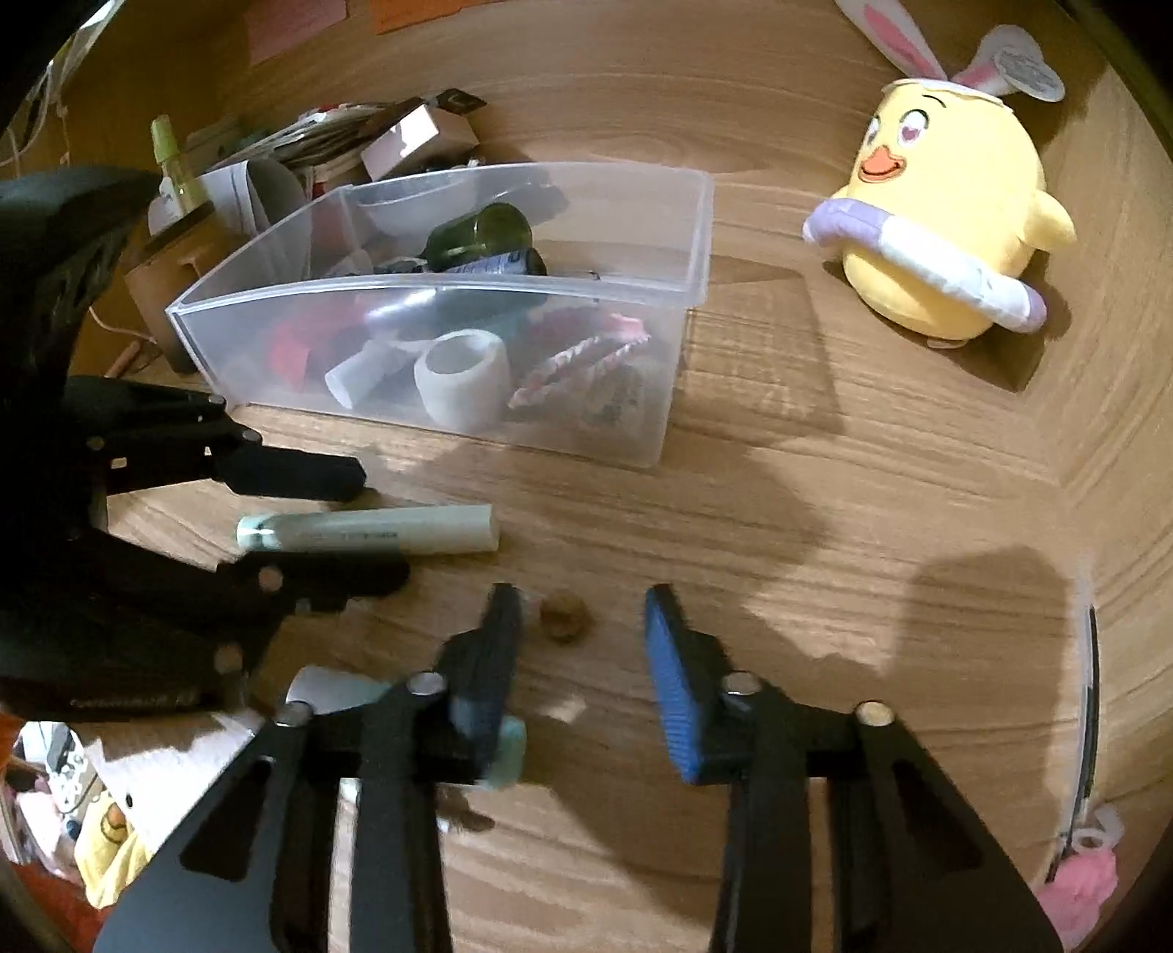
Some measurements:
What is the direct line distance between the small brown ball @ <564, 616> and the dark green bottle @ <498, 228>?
20 cm
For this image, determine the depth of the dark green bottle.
21 cm
